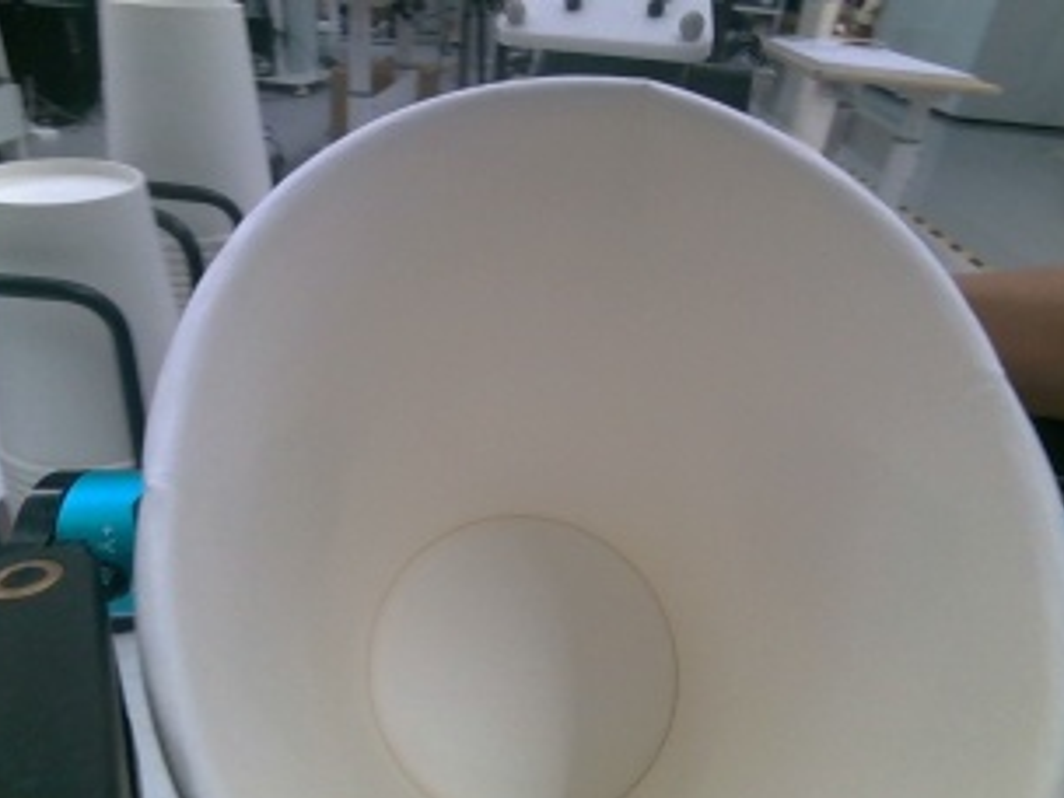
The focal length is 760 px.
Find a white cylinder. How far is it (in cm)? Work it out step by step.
Location: (176, 47)
Endpoints: (109, 108), (256, 101)
Span in the image = √((256 − 109)² + (108 − 101)²) = 147 px
True span ≈ 5.8 cm
Depth = focal length × true span / span in the image = 760 × 5.8 / 147 = 30.0 cm
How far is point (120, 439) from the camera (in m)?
0.258
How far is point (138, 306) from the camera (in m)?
0.249
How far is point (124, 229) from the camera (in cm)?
24.0
